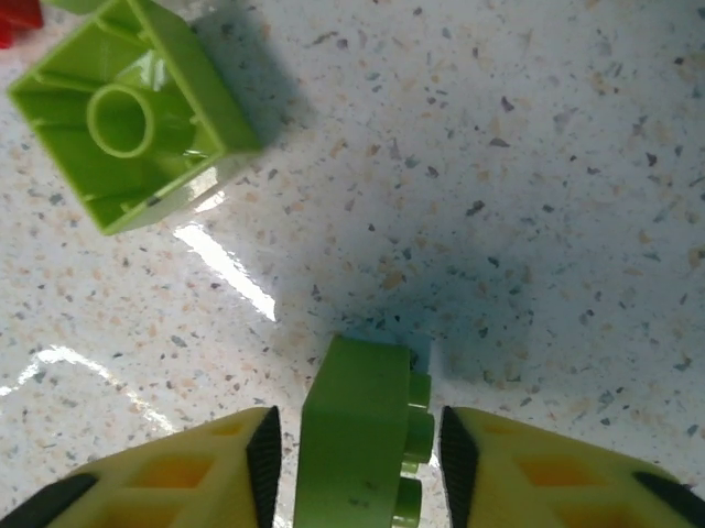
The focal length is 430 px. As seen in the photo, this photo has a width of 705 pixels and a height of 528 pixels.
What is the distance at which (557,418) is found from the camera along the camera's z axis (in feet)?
0.34

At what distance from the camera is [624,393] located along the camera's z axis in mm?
100

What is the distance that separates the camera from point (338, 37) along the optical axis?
0.09m

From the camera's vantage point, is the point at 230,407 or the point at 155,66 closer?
the point at 155,66

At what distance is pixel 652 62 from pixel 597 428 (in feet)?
0.27

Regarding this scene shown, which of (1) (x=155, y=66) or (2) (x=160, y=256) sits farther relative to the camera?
(2) (x=160, y=256)

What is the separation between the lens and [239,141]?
8.3cm

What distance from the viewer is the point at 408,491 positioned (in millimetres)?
84

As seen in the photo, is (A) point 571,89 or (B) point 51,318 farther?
(B) point 51,318

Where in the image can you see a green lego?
[353, 411]

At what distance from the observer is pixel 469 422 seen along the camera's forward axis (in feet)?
0.26

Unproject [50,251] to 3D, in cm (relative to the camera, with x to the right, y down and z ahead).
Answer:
(-8.0, -0.5, 11.3)

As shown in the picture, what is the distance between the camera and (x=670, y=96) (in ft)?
0.27

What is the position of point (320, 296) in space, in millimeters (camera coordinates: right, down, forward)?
(-8, 7, 105)

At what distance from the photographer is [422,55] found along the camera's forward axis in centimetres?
8.8

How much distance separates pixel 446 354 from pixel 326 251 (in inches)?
1.49

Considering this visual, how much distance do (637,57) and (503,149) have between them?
1.14 inches

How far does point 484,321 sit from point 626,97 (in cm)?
5.4
